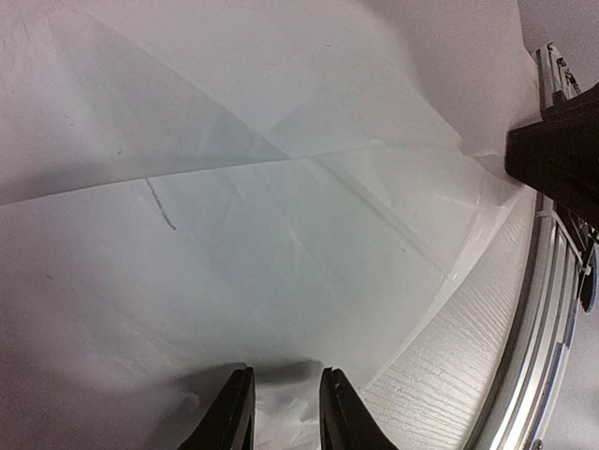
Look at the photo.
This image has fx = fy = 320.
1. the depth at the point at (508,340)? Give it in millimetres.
167 mm
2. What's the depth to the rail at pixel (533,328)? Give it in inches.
6.5 in
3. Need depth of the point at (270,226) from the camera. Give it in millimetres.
118 mm
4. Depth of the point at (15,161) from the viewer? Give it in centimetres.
8.0 cm
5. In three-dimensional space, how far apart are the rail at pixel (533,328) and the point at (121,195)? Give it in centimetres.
24.8 cm
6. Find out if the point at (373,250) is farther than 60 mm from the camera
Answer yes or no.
Yes
